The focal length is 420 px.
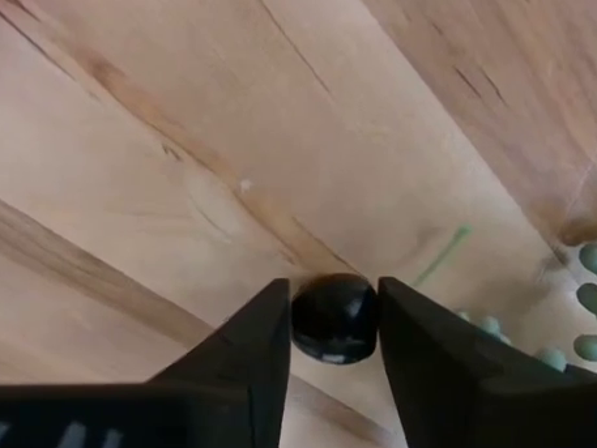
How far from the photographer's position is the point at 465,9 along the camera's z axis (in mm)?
90

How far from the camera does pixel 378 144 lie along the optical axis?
0.343ft

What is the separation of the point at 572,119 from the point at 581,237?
0.132 ft

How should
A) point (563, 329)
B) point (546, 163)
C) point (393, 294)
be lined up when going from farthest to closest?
point (563, 329), point (546, 163), point (393, 294)

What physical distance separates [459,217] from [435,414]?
6.4 centimetres

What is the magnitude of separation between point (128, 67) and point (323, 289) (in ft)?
0.23

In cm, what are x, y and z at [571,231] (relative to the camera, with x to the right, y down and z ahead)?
(8.2, 0.2, 12.7)

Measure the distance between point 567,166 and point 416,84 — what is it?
0.05 meters

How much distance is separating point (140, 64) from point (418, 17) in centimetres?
5.9

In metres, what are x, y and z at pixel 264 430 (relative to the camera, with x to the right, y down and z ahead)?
(-0.006, 0.034, 0.069)

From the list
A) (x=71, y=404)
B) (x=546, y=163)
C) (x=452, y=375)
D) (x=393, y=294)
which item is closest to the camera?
(x=71, y=404)

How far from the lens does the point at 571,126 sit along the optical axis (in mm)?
108

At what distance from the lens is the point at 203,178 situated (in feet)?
0.34

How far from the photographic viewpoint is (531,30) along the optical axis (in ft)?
0.31

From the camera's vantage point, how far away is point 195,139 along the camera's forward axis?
9.8cm

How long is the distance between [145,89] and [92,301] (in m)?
0.06

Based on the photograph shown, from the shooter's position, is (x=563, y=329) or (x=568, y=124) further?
(x=563, y=329)

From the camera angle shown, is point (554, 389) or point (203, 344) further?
point (203, 344)

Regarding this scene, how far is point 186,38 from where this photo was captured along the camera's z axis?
0.09 m

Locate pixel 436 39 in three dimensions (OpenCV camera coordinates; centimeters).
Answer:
(3.0, -4.0, 9.2)

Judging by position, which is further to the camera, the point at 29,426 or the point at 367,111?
the point at 367,111

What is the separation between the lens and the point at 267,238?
0.12 meters

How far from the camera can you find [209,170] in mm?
103
